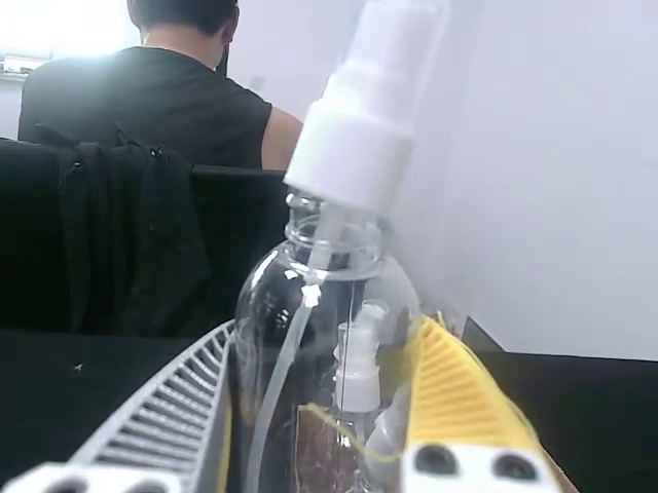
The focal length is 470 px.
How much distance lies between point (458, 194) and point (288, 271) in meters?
1.436

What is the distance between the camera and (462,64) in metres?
1.491

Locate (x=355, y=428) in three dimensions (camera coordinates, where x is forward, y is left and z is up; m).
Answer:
(0.100, -0.008, -0.040)

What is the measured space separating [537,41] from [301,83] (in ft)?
3.114

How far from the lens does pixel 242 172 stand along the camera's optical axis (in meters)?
0.580

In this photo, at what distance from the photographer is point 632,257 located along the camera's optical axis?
2.789 feet

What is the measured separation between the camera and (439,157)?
1586mm

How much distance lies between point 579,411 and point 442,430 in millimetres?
445

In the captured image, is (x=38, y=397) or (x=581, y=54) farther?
(x=581, y=54)

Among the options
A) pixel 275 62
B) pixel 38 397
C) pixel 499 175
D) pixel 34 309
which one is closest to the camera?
pixel 38 397

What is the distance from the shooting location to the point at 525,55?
1194 mm

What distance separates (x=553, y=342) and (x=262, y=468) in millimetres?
1081

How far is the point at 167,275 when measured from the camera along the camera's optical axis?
55.9 cm

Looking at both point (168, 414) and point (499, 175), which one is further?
point (499, 175)

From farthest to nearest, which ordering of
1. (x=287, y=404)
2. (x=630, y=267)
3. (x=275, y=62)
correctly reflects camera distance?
(x=275, y=62) → (x=630, y=267) → (x=287, y=404)

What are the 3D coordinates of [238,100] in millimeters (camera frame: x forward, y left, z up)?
(688, 116, 205)

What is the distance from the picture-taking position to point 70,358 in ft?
1.377

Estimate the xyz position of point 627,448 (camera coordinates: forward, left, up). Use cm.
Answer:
(40.1, -26.8, -18.0)

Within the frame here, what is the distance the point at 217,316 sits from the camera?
59.9cm

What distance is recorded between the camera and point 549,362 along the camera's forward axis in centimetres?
51.3

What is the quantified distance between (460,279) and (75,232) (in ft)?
3.731

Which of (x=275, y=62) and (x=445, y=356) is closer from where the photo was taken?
(x=445, y=356)

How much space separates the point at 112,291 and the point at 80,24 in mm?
1822
